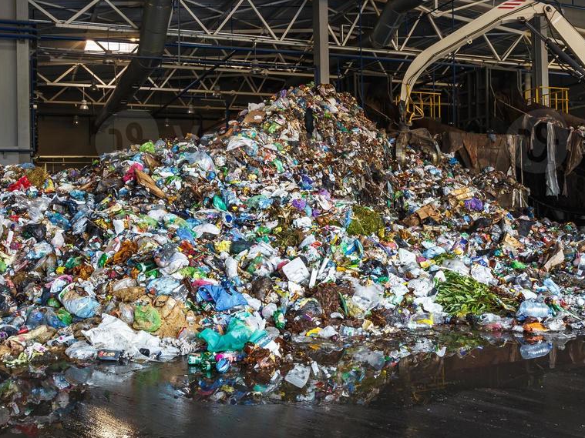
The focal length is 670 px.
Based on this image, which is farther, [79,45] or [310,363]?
[79,45]

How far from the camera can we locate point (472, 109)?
1750 centimetres

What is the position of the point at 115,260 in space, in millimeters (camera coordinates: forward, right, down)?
(6532, -1595, 367)

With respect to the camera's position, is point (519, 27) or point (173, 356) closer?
point (173, 356)

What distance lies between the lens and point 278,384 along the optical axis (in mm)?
4431

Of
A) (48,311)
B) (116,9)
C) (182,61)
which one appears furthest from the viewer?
(182,61)

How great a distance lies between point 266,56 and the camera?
870 inches

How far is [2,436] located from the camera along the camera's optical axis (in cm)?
366

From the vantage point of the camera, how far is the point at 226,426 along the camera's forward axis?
3.65 metres

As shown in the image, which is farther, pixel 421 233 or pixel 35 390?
pixel 421 233

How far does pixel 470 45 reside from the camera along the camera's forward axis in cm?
2022

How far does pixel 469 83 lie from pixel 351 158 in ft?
27.0

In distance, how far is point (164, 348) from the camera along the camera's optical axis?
5415 mm

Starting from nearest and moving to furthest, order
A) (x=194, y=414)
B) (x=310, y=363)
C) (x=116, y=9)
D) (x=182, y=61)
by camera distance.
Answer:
1. (x=194, y=414)
2. (x=310, y=363)
3. (x=116, y=9)
4. (x=182, y=61)

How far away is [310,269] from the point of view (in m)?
6.63

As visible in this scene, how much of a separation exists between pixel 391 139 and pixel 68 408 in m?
9.64

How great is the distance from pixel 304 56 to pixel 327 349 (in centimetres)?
1550

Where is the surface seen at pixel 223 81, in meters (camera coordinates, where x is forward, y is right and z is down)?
(25.81, -2.56, -5.26)

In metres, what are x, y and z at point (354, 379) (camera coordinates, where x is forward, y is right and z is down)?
(4.49, 0.42, 1.04)

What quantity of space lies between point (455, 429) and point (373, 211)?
588cm

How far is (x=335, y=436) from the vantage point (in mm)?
3432

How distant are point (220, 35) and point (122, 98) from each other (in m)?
5.20

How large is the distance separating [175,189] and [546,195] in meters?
8.68
